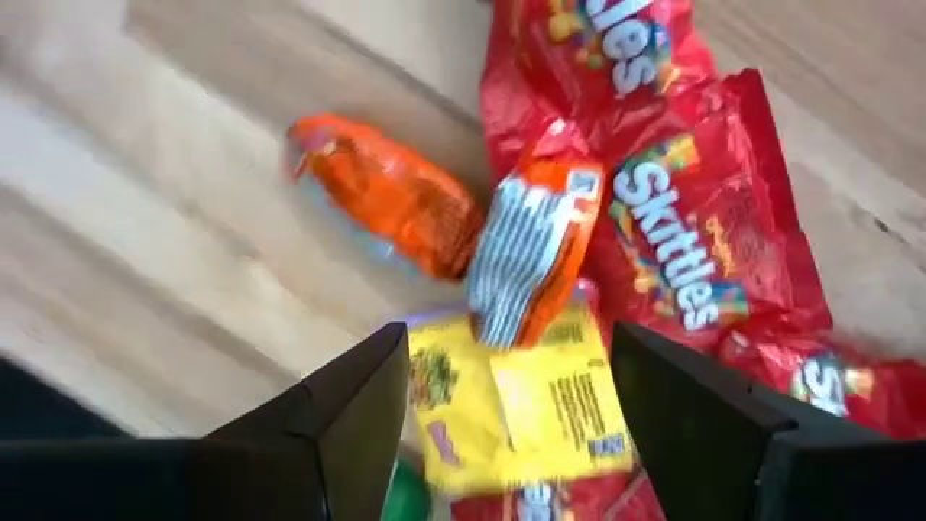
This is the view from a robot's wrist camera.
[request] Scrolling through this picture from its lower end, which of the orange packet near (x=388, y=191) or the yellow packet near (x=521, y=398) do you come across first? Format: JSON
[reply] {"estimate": "the yellow packet"}
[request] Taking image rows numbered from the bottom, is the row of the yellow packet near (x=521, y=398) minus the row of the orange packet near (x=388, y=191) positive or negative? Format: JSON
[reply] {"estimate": "negative"}
